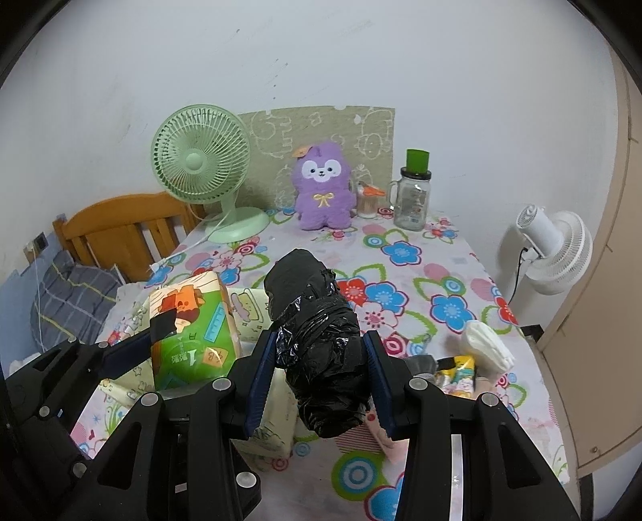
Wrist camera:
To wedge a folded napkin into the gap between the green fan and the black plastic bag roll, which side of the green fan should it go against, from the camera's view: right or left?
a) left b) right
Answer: b
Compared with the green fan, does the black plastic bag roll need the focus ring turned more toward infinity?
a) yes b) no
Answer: b
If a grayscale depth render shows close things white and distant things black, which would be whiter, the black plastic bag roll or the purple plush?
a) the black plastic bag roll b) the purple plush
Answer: a
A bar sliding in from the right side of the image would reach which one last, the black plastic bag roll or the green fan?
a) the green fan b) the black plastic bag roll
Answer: a
